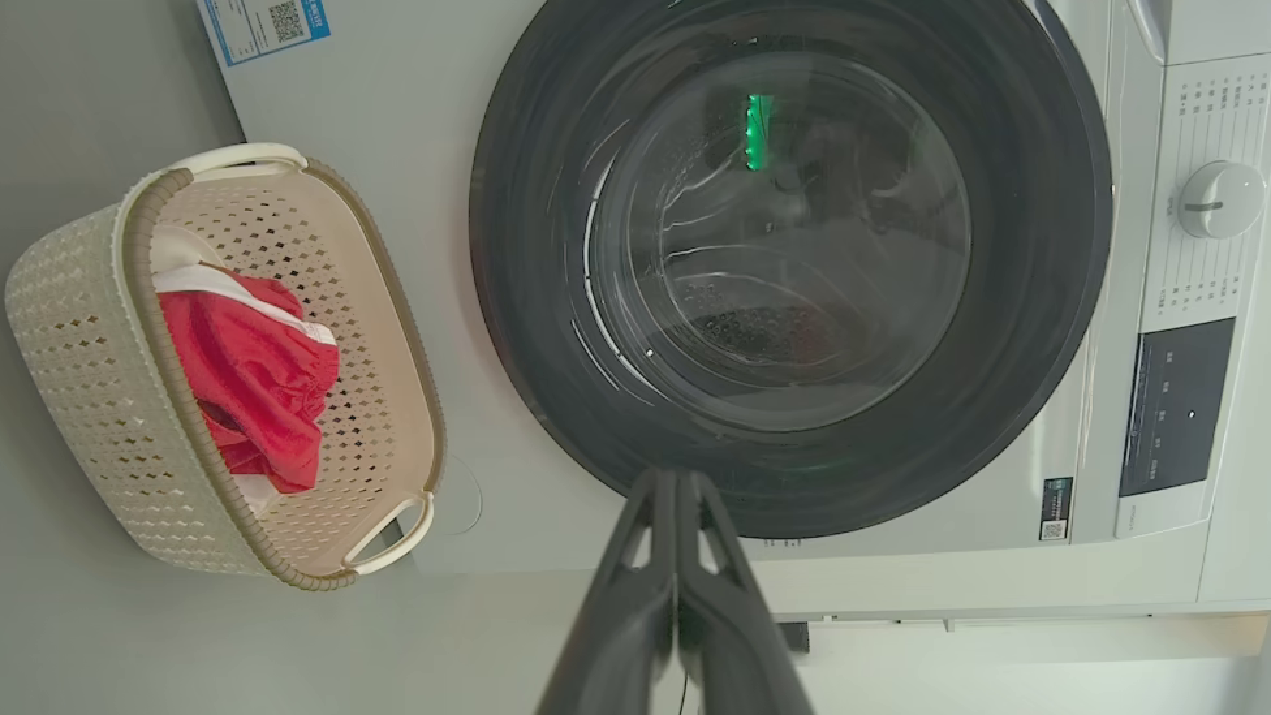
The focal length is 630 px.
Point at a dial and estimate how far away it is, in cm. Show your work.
Position in the image: (1219, 209)
Endpoints: (1179, 199), (1263, 199)
Span in pixels = 1263 - 1179 = 84 px
True span ≈ 6.2 cm
Depth = focal length * true span / span in pixels = 630 * 6.2 / 84 = 46.5 cm
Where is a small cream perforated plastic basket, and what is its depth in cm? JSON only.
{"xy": [102, 367], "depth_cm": 31.8}
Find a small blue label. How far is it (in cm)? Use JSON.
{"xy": [263, 3], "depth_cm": 45.6}
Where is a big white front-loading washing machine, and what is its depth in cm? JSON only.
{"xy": [814, 182], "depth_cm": 48.4}
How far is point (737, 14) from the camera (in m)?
0.413
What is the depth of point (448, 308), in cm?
53.9
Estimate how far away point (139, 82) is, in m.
0.429
